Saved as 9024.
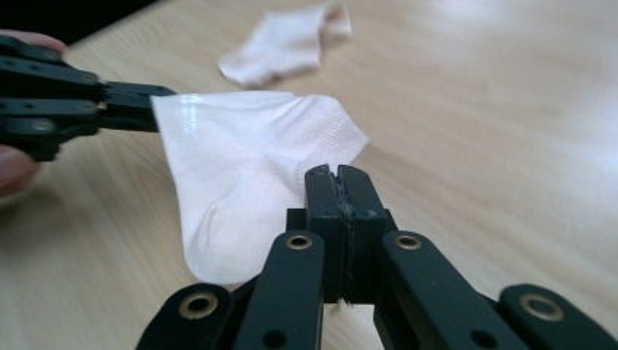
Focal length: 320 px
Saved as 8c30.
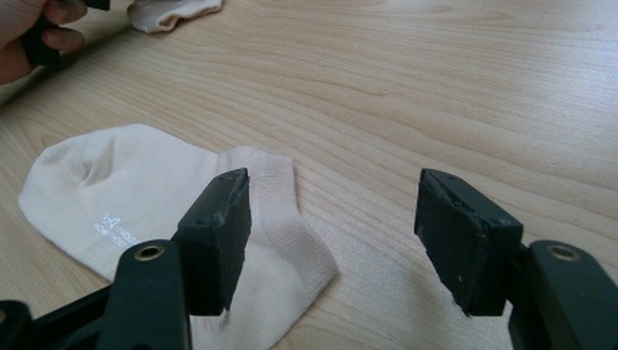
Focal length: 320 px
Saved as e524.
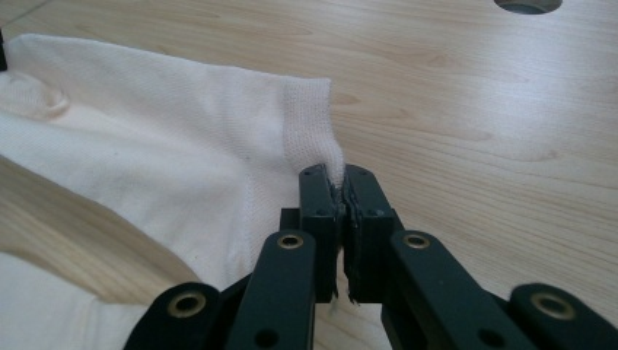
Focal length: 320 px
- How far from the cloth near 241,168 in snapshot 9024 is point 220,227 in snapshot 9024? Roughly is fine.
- 1 inch
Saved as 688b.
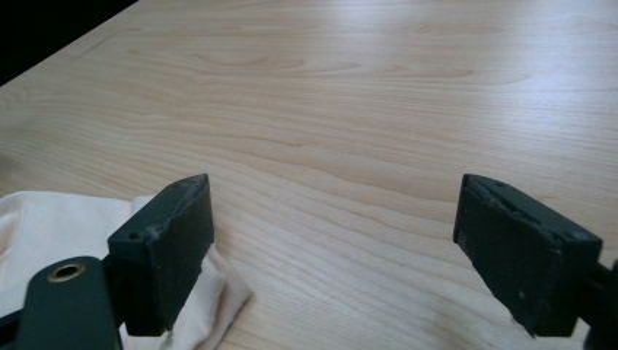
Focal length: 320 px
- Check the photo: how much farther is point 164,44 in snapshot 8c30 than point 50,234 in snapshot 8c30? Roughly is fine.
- 4 inches
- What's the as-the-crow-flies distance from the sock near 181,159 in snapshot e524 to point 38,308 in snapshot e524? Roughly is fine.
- 4 inches
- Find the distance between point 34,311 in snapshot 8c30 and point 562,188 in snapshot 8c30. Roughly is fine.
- 9 inches
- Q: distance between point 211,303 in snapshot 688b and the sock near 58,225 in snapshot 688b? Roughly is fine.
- 5 inches
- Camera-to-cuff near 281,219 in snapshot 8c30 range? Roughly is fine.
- 5 inches
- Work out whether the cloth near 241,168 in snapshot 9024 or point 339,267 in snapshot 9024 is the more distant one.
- the cloth near 241,168 in snapshot 9024
